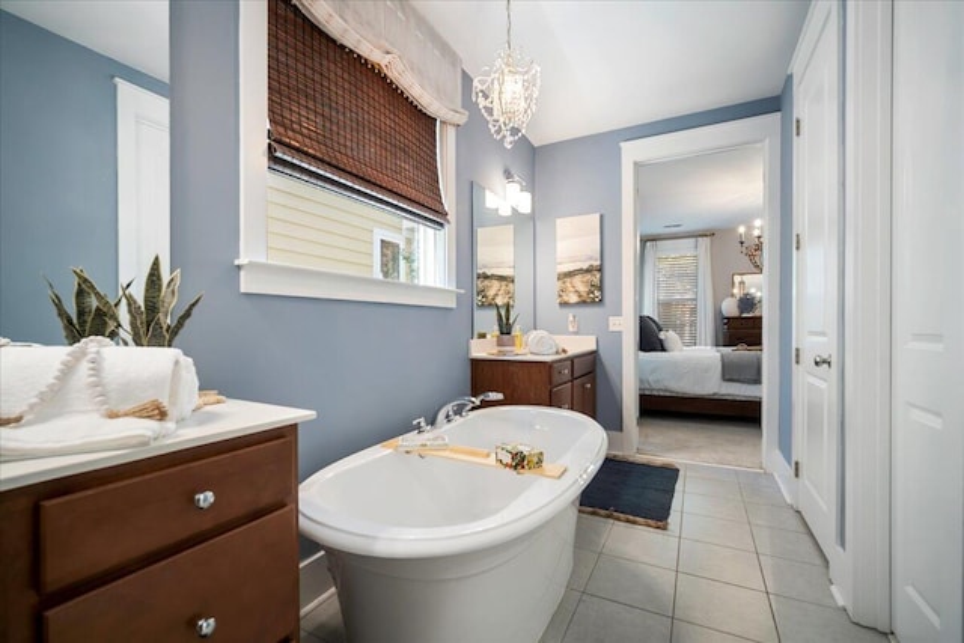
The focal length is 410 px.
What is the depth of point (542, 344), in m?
2.840
